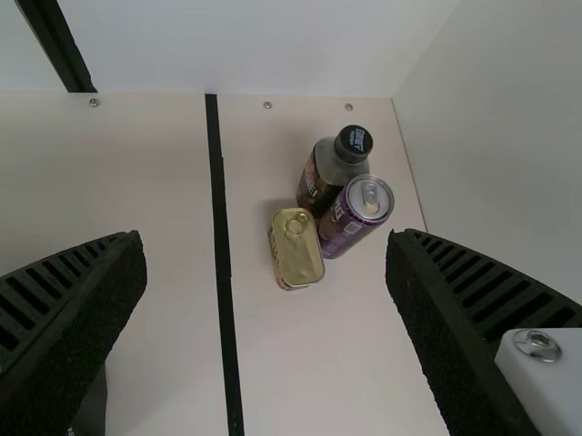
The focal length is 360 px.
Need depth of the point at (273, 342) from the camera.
The camera is 447 mm from the point at (273, 342).
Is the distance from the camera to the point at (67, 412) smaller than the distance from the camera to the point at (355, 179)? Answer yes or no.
Yes
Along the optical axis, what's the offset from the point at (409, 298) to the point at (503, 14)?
My estimate is 307 mm.
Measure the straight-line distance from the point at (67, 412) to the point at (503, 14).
Straight line: 509 mm.
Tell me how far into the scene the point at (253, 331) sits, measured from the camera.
Depth: 447 mm.
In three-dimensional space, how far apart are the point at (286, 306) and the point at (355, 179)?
Around 193 mm, point to point.
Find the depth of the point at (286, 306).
It's about 466 mm away.
